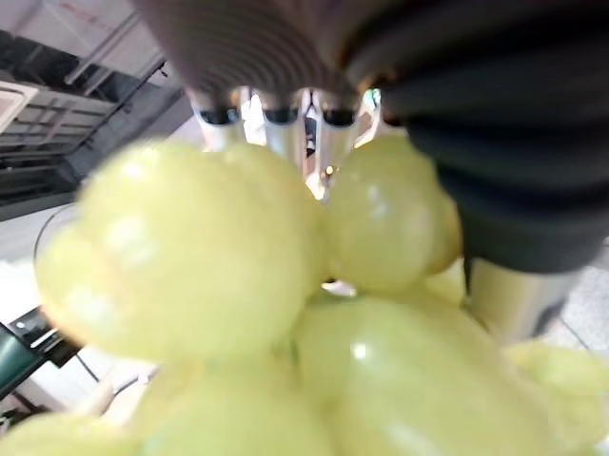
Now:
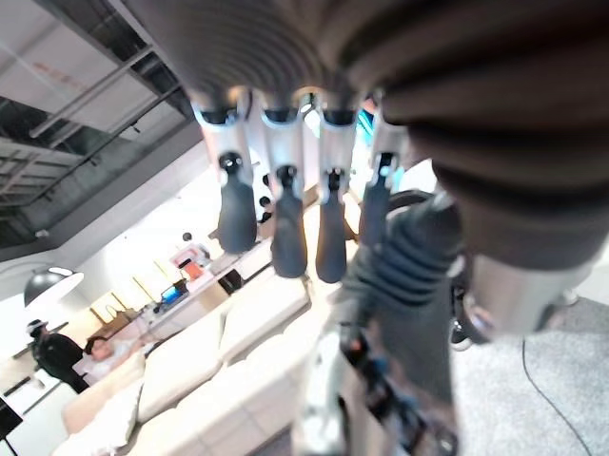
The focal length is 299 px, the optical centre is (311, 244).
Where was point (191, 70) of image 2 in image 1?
on the gripper
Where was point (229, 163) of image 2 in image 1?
moved
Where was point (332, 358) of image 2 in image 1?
moved
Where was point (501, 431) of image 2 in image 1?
hidden
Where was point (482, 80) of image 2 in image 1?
on the gripper
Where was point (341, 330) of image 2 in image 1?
moved
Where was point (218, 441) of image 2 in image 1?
hidden
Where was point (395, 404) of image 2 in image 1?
moved
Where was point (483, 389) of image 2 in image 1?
hidden
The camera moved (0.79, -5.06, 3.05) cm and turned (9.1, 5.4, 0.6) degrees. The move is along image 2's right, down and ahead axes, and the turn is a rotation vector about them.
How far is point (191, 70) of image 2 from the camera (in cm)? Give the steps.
Match in image 1: it moves with the camera, so can't triangulate
Estimated depth ≈ 6.9 cm
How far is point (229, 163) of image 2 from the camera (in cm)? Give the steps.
Match in image 1: it moved, so can't triangulate
Estimated depth ≈ 11.1 cm
